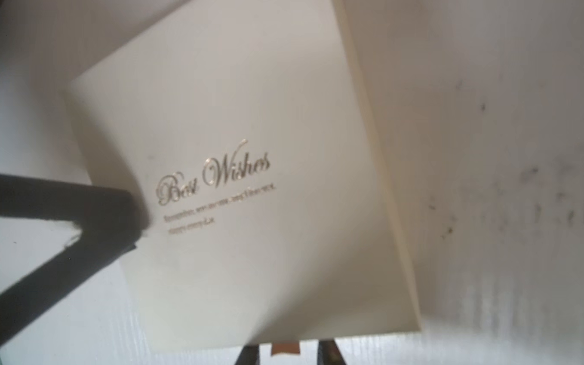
Give me the range from the camera to point [438, 29]. Give it in centimeters. Digits only.
=> 8.7
Please determine how far apart point [246, 177] and point [419, 179] are. Give it in centimeters. Digits only.
=> 5.5
Can you see whether point [564, 316] or point [70, 327] is farther from the camera?
=> point [70, 327]
Could you estimate how far point [246, 177] is from the camera? Give it in centimeters. Digits only.
=> 8.8
What's the camera's distance to point [576, 358]? Give it in centimeters. Digits only.
=> 9.1
Checking: how far is point [419, 179] from my camera right now? Give it in centimeters. Digits only.
=> 9.5
Quick one: depth of point [390, 34]? Give it in centimeters. Digits only.
=> 9.1
